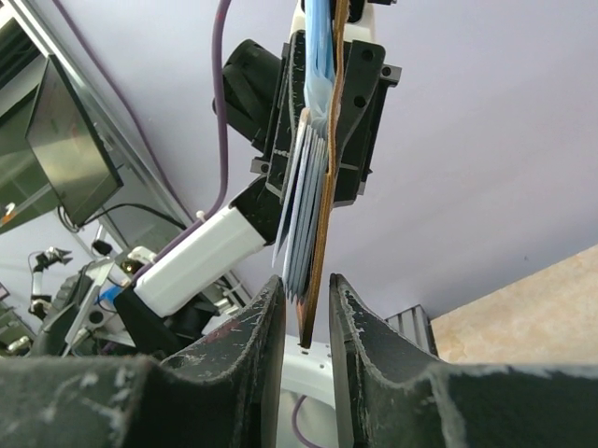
closest to cam between point (x=461, y=37) and point (x=21, y=231)? Answer: Going with point (x=461, y=37).
closest to cam between point (x=210, y=169) and point (x=190, y=371)? Answer: Going with point (x=190, y=371).
closest to cam between point (x=397, y=217) and point (x=564, y=293)? Answer: Going with point (x=564, y=293).
What's the distance to point (x=402, y=272) from the camera position? Measure in cm. Answer: Approximately 76.0 cm.
dist point (x=461, y=37) to point (x=397, y=217)? Measure in cm. Answer: Just about 30.5 cm.
Tell me the distance between point (x=210, y=169) and point (x=190, y=371). Measure in cm. Answer: About 70.2 cm apart.
